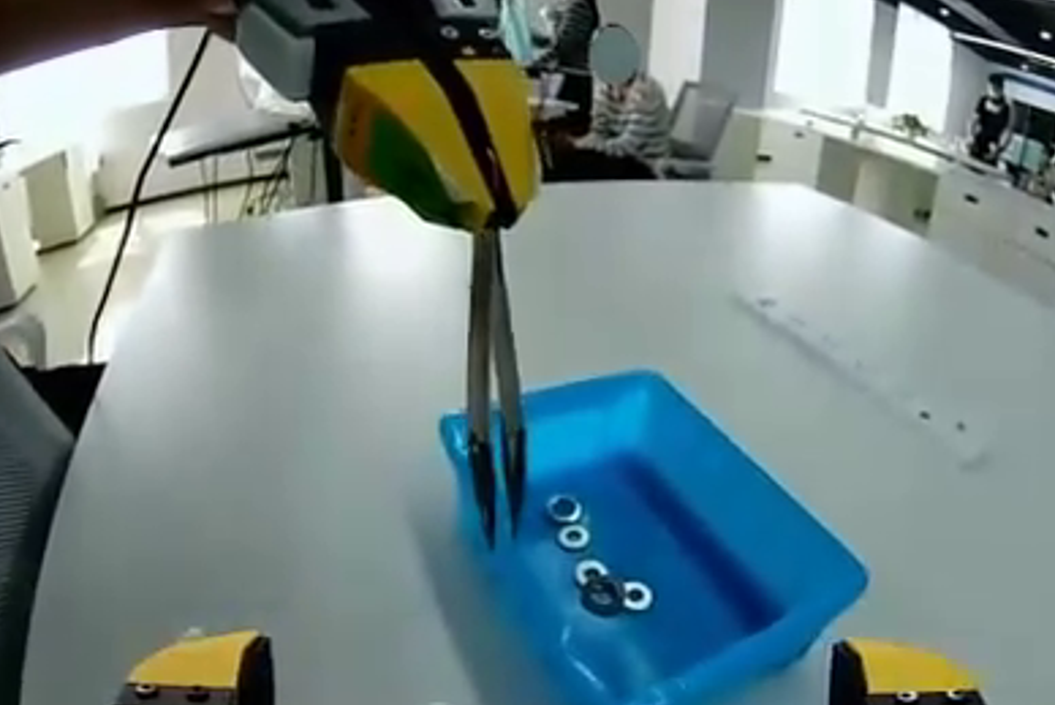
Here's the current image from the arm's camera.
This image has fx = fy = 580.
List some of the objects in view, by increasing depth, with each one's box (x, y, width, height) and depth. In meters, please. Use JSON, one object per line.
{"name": "white power strip", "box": [737, 294, 253, 174], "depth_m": 0.368}
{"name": "gray mesh chair", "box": [661, 82, 76, 98], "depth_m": 2.263}
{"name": "white cabinet", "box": [756, 117, 68, 68], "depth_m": 3.026}

